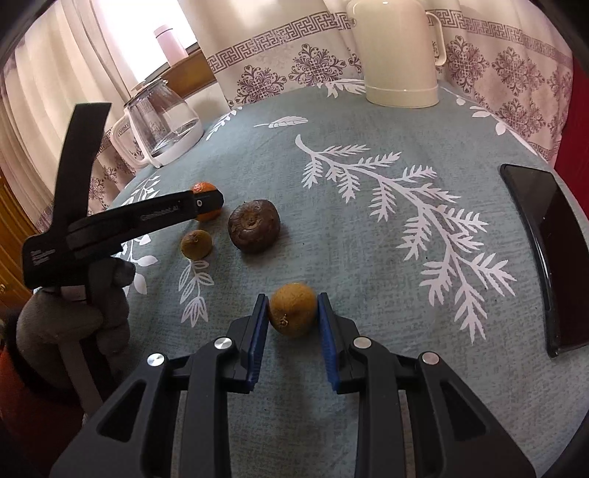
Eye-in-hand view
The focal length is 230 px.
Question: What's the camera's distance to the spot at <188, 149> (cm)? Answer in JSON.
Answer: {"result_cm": 43.5}

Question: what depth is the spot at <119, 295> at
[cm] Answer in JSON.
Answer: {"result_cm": 12.1}

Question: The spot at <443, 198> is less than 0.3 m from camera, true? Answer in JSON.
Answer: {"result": true}

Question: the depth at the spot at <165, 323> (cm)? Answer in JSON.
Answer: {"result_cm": 15.3}

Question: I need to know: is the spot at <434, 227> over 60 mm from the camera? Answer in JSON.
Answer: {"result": true}

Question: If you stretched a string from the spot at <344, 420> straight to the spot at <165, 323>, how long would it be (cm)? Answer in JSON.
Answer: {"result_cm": 14.7}

